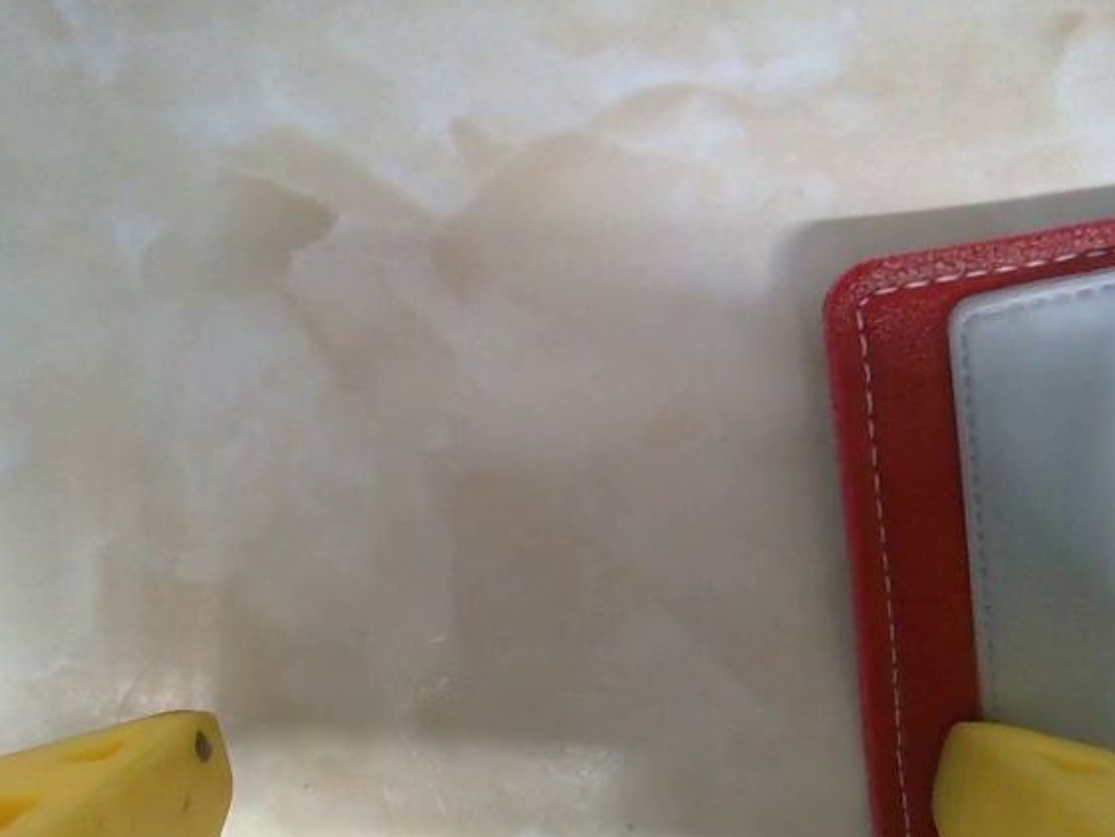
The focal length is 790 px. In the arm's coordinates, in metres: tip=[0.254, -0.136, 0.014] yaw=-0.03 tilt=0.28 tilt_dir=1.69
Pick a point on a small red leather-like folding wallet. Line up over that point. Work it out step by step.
Small red leather-like folding wallet: at (1028, 384)
Going straight down, the gripper lands at: (583, 735)
Gap right in the image: about 0.048 m
Gap up in the image: about 0.044 m
Image right, in the arm's axes = (cos(yaw), sin(yaw)) = (cos(-0.03), sin(-0.03)) = (1.000, -0.030)
Image up, in the arm's axes = (-sin(yaw), cos(yaw)) = (0.030, 1.000)
Move = gap right * image right + gap up * image up = 0.048 * (1.000, -0.030) + 0.044 * (0.030, 1.000) = (0.049, 0.043) m
Target = tip + move = (0.254, -0.136) + (0.049, 0.043) = (0.303, -0.093) m
Distance to move = sqrt(0.049^2 + 0.043^2) = 0.065 m
Lined up before moving (within 0.02 m)? 0.065 >= 0.02, so no
